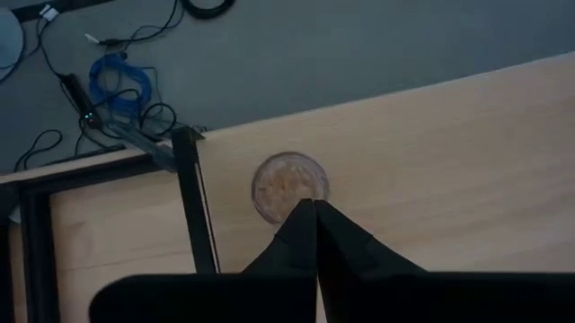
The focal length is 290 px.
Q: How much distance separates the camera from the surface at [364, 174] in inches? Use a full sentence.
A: The estimated depth of the surface at [364, 174] from the camera is 7.6 inches.
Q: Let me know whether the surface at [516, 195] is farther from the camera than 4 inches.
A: yep
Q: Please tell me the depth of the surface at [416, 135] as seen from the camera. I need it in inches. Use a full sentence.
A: The camera sees the surface at [416, 135] at a depth of 7.7 inches.
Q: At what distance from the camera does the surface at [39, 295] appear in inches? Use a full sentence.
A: The surface at [39, 295] has a depth from the camera of 12.6 inches.
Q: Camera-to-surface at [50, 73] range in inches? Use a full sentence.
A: The surface at [50, 73] sits 46.6 inches from the camera.
